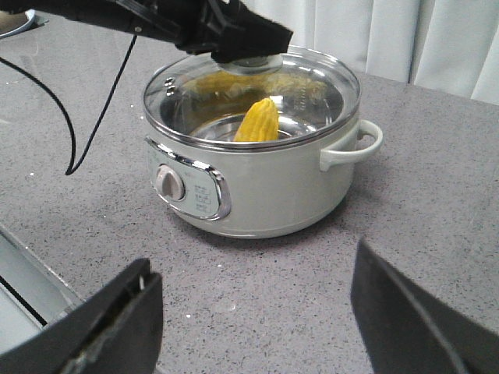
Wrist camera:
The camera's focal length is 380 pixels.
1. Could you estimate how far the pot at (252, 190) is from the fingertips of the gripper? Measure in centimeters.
24.7cm
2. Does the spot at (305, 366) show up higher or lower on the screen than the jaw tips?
Lower
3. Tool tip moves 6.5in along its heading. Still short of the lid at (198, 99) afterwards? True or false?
True
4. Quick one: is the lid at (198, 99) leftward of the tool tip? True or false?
True
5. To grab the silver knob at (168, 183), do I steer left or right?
Left
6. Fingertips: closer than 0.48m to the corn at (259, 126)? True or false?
True
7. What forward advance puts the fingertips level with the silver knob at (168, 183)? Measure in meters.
0.257m
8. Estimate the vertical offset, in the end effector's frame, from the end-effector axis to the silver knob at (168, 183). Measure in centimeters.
6.8cm down
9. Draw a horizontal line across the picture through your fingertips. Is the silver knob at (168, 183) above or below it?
Above
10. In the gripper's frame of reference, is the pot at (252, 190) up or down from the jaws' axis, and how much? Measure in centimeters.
6.8cm down
